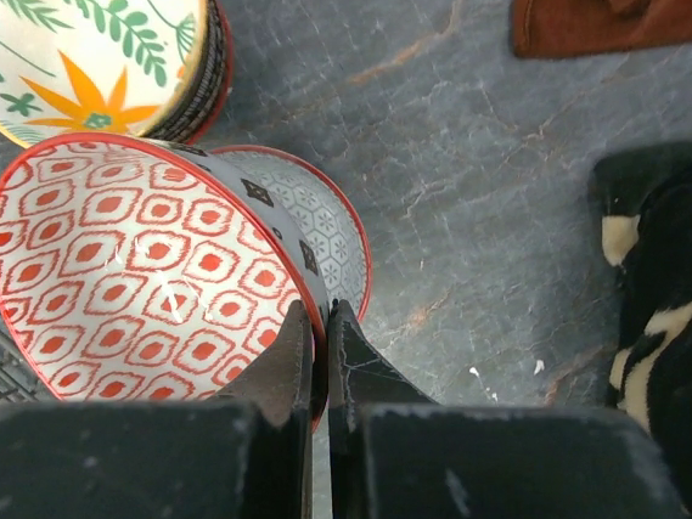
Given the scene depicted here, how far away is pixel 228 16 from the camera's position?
1.010 feet

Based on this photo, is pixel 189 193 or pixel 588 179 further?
pixel 588 179

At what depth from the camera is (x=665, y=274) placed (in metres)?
0.280

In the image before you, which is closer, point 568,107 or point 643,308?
point 643,308

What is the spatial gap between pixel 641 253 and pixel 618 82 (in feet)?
0.396

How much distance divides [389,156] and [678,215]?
0.180 m

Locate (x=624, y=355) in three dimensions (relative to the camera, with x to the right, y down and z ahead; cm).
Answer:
(17.5, 6.0, 30.1)

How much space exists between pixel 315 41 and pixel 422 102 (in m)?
0.082

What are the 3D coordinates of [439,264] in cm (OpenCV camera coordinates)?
(6.5, 0.3, 33.2)

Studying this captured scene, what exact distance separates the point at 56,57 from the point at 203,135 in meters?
0.093

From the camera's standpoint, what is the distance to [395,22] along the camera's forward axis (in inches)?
12.45

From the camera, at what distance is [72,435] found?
0.032 metres

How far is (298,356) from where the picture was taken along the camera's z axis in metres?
0.097

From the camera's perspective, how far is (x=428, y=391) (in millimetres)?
339

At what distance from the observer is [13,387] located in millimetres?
316

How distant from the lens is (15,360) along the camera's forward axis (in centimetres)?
31.3

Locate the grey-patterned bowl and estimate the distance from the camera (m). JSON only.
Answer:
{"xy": [336, 231], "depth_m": 0.192}

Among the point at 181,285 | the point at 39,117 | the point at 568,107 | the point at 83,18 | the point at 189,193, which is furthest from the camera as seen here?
the point at 568,107
